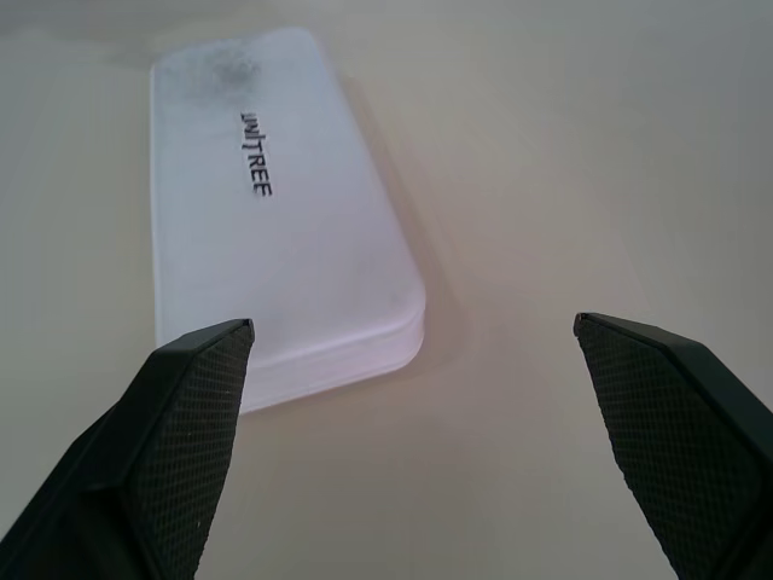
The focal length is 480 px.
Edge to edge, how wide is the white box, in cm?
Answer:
7.5
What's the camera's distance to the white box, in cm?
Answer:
14.8
